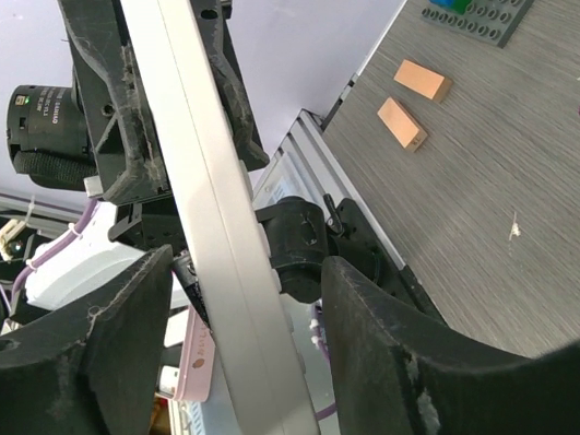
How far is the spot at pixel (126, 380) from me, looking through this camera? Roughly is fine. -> roughly 3 inches
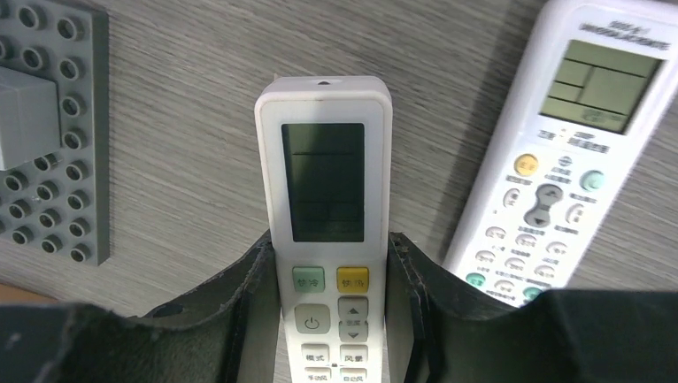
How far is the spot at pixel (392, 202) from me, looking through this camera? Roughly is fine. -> roughly 7 inches
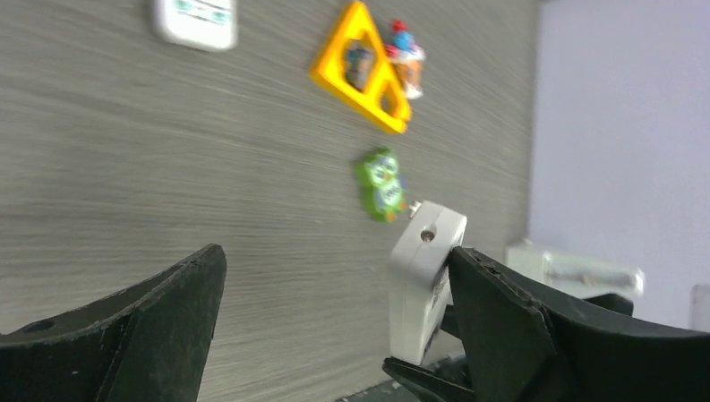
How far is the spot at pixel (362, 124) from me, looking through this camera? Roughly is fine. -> roughly 16 inches
